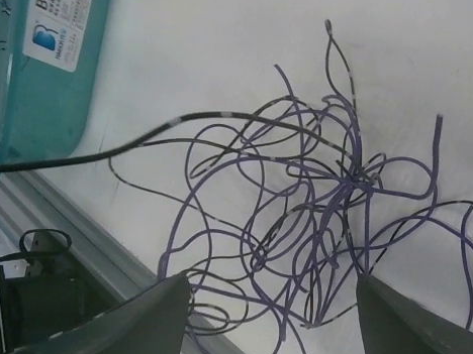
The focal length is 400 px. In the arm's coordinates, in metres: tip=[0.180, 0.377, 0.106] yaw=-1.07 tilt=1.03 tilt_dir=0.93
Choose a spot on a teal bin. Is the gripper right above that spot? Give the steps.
Teal bin: pixel (24, 50)
Where the gripper would land: (368, 267)
Offset right in the picture ≈ -0.252 m
Offset up in the picture ≈ 0.166 m
Picture right, in the arm's axes = (cos(yaw), sin(yaw)) = (cos(-1.07), sin(-1.07)) = (0.480, -0.877)
Picture up, in the arm's axes = (-sin(yaw), cos(yaw)) = (0.877, 0.480)
Move = offset right × picture right + offset up × picture up = -0.252 × (0.480, -0.877) + 0.166 × (0.877, 0.480) = (0.025, 0.301) m
Target = tip + move = (0.180, 0.377) + (0.025, 0.301) = (0.205, 0.678) m
Length of the move = √(0.025² + 0.301²) = 0.302 m
Lined up (within 0.02 m)? 0.302 ≥ 0.02, so no
